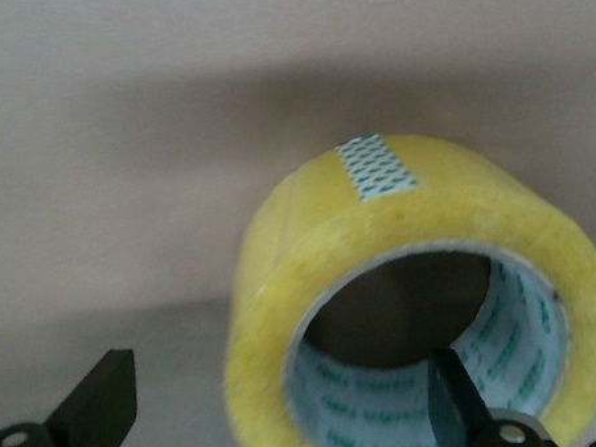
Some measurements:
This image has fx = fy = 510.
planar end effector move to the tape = Right by 3.0cm / up by 4.7cm.
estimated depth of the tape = 12.2cm.
